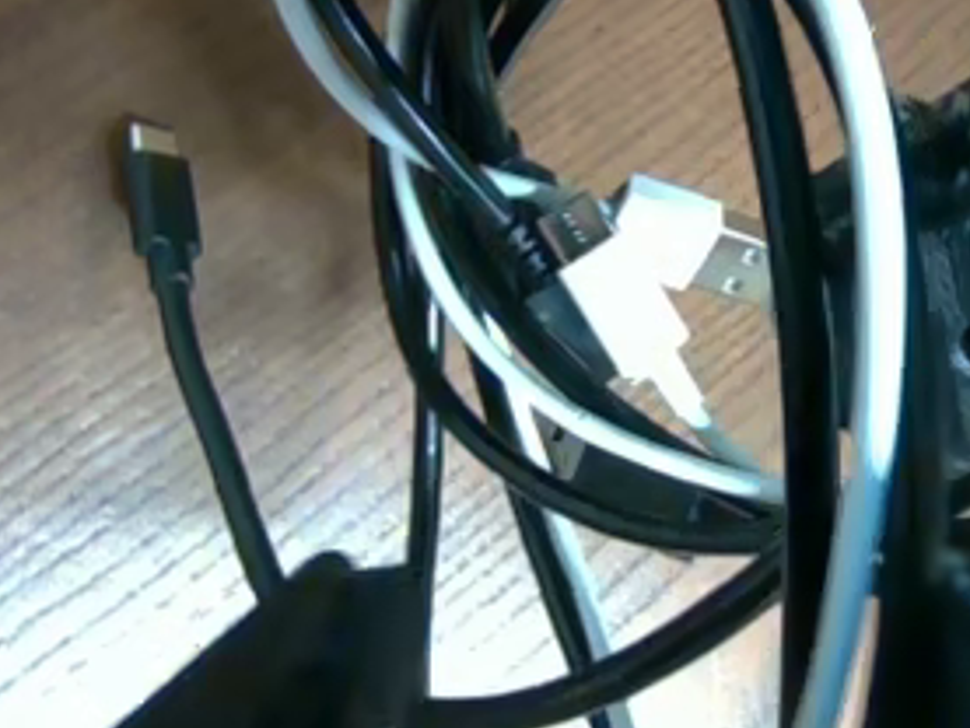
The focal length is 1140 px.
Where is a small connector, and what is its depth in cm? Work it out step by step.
Location: (152, 166)
Endpoints: (148, 125), (171, 266)
Size in pixels = sqrt((171 - 148)**2 + (266 - 125)**2) = 143 px
Physical size ~ 2.4 cm
Depth = focal length * physical size / size in pixels = 1140 * 2.4 / 143 = 19.1 cm
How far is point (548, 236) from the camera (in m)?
0.138
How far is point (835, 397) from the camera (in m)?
0.093
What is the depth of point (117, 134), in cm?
19.1
